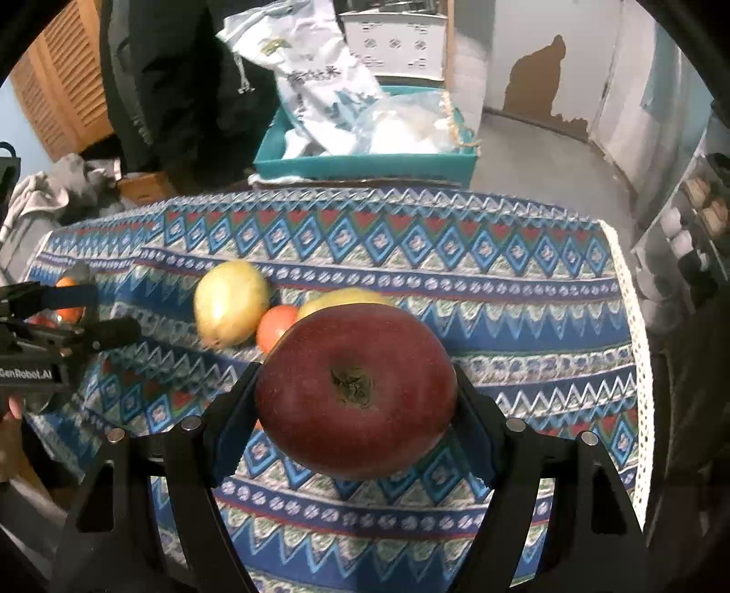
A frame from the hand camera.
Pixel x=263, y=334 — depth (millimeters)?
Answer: 207
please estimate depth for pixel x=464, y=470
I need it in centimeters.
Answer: 17.2
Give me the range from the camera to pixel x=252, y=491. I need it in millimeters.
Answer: 171
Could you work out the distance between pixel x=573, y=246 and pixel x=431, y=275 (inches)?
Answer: 6.8
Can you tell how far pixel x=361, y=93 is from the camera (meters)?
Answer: 0.436
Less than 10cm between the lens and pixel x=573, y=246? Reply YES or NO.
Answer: NO
